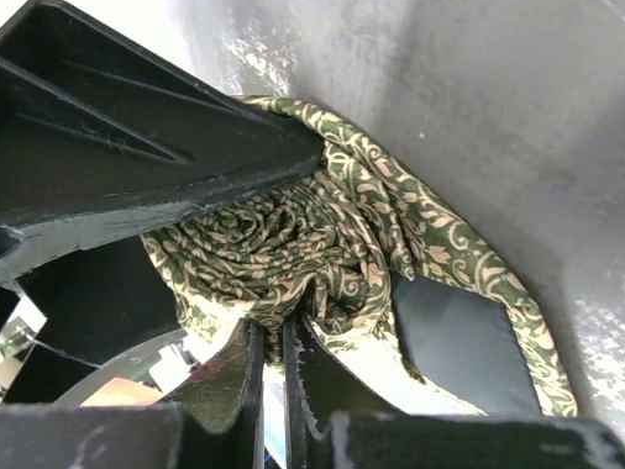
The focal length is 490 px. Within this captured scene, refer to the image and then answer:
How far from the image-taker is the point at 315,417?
2.66 inches

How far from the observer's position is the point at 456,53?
0.09 m

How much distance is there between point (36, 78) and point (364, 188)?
82 millimetres

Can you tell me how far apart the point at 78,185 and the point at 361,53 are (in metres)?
0.07

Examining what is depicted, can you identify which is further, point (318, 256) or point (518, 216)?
point (318, 256)

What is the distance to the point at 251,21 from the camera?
13.3 cm

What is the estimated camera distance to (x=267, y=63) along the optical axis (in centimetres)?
13.8

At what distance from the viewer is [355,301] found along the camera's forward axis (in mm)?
131

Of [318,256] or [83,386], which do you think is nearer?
[318,256]

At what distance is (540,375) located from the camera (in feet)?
0.37

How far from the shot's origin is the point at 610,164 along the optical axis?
0.248ft

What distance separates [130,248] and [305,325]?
0.294 feet

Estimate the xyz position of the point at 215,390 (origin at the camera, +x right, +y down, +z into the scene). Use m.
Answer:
(-0.016, 0.027, 0.081)

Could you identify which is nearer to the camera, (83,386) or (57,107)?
(57,107)

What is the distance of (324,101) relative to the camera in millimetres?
127

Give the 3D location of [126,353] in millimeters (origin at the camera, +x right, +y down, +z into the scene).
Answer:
(-63, 40, 160)

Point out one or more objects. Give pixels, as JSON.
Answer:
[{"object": "tie", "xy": [268, 237]}]

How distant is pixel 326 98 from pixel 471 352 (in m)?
0.08
